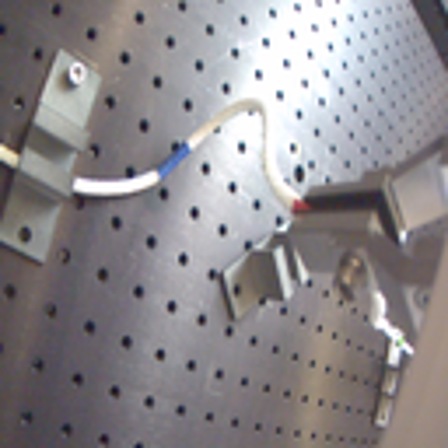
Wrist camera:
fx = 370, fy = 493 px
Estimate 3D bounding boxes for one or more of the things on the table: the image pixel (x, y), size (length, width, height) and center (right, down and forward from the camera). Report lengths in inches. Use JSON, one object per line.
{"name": "gray metal bracket", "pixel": [274, 267], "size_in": [2.8, 1.5, 1.1], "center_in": [1.4, 1.0, 10.6]}

